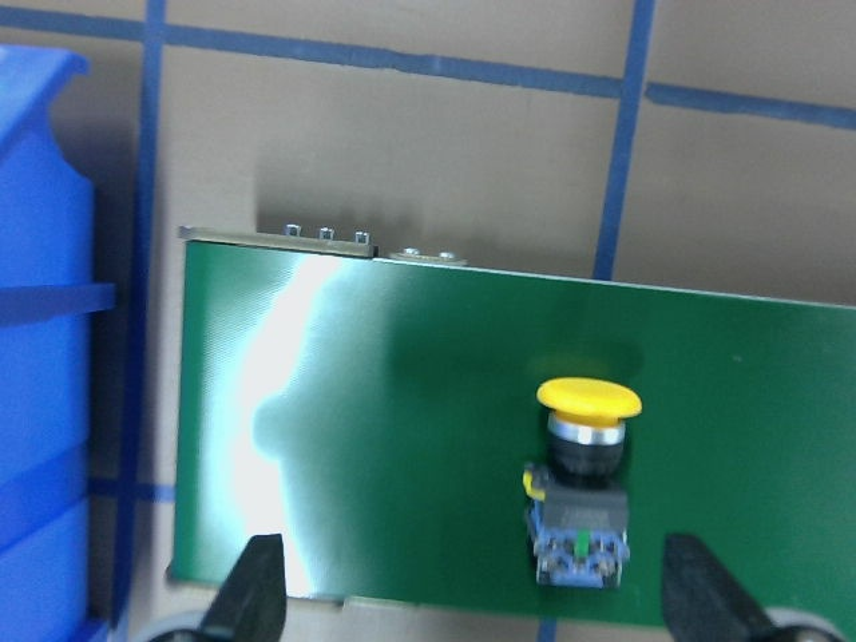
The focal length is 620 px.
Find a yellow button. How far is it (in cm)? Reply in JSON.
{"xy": [590, 401], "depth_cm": 24.7}
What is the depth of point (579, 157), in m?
0.313
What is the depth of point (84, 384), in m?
0.321
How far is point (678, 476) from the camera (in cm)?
26.4
